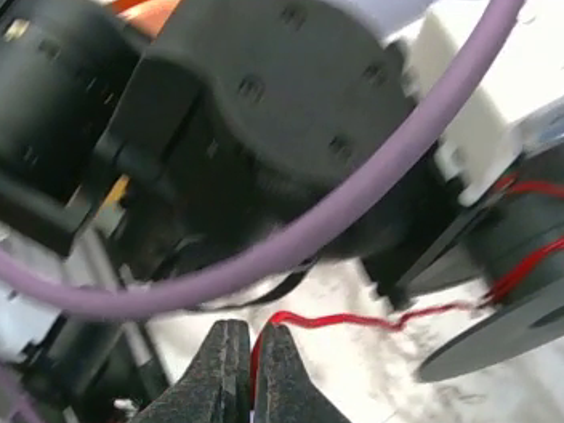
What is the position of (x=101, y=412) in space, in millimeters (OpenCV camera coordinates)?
(-153, 171, 581)

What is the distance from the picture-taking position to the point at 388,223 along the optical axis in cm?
27.2

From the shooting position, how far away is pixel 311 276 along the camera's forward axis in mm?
647

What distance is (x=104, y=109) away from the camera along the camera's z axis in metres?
0.239

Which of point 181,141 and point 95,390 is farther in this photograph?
point 95,390

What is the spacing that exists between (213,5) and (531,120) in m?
0.103

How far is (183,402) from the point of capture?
3.74 inches

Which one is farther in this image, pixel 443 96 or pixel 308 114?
pixel 308 114

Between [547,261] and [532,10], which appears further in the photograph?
[547,261]

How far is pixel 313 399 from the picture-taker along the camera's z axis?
0.097 m

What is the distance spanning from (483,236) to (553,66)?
0.614 ft

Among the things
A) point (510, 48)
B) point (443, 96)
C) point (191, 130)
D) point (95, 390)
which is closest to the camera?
point (443, 96)

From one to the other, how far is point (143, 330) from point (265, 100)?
1.719 ft

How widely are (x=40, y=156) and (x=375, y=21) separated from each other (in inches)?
27.95

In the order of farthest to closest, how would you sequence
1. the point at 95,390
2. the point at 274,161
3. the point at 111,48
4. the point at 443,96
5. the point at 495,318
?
the point at 95,390 > the point at 495,318 > the point at 111,48 > the point at 274,161 > the point at 443,96

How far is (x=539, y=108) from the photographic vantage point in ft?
0.697

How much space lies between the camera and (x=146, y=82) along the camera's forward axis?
0.597ft

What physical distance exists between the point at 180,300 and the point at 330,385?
442 mm

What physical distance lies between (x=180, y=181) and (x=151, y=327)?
0.478 m

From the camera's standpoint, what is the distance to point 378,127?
0.186 metres

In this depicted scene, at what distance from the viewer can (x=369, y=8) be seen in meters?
0.857

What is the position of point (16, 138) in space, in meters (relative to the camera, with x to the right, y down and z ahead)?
(-0.083, -0.023, 0.219)

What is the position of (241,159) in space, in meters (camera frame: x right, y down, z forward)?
(-0.010, -0.013, 0.177)
